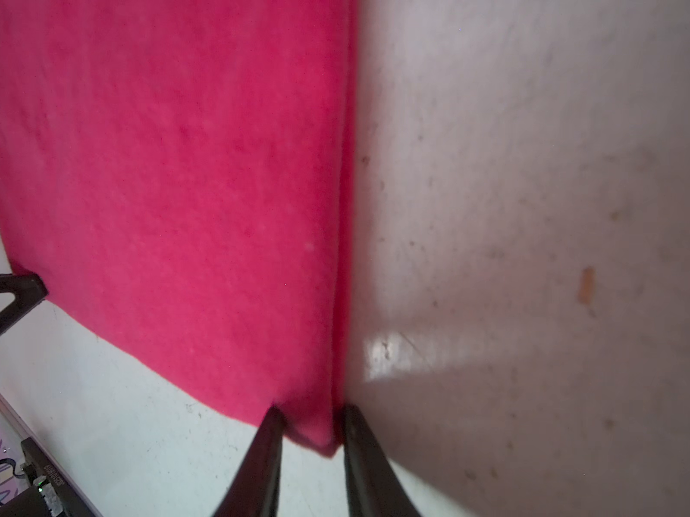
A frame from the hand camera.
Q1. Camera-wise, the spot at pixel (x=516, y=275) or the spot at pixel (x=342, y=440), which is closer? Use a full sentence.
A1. Comparing the spot at pixel (x=516, y=275) and the spot at pixel (x=342, y=440), the smaller distance from the camera belongs to the spot at pixel (x=516, y=275).

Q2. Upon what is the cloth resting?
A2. The cloth is resting on a pale, marked, flat surface.

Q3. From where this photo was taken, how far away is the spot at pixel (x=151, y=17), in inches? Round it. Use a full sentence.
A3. In camera coordinates, the spot at pixel (x=151, y=17) has a depth of 3 inches.

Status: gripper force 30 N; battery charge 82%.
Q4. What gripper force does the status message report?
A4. The reported gripper force is 30 N.

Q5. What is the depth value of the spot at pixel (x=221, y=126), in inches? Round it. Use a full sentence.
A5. By my estimate, the spot at pixel (x=221, y=126) is 3 inches from the camera.

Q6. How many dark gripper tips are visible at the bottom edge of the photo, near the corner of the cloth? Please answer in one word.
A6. Two

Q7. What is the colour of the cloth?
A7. The cloth is bright pinkish red.

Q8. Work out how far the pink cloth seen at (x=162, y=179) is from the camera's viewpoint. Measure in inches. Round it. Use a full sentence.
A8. The pink cloth seen at (x=162, y=179) lies at roughly 3 inches from the camera.

